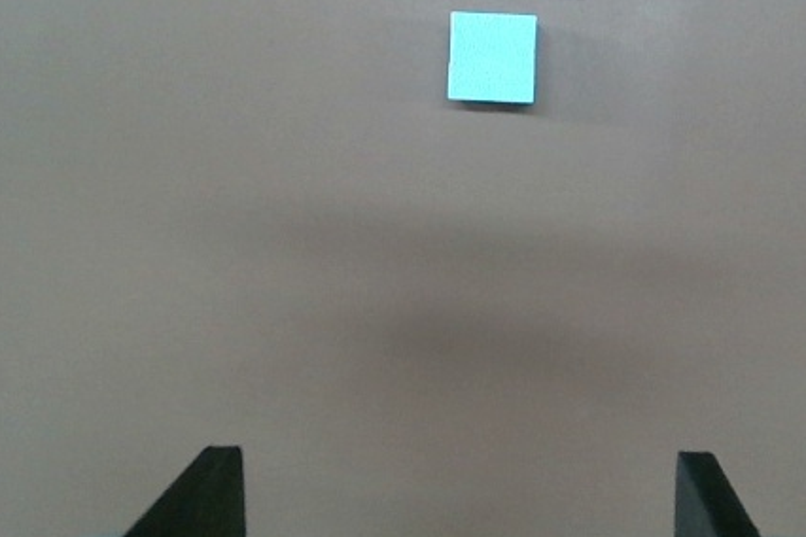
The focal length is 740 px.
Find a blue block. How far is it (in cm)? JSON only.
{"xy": [492, 46], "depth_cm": 52.7}
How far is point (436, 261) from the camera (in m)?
0.595
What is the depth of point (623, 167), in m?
0.579
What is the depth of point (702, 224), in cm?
58.3
